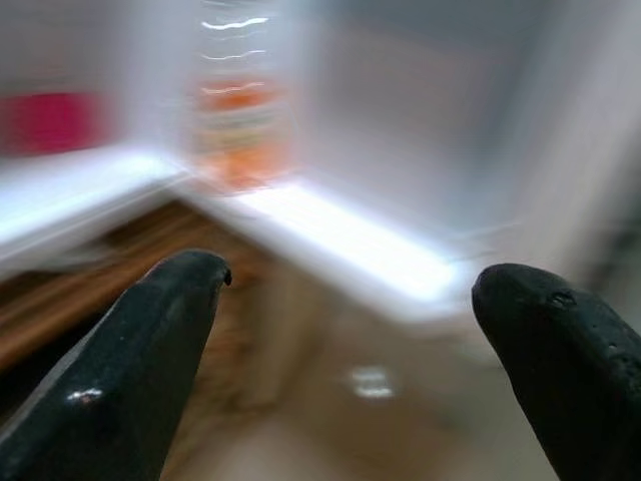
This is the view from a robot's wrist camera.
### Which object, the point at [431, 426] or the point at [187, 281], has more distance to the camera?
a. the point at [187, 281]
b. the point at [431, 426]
b.

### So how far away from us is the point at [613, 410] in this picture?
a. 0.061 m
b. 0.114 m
a.

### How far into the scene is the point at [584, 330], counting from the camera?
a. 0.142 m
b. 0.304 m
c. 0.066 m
c.

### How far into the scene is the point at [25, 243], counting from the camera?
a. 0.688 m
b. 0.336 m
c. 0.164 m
b.

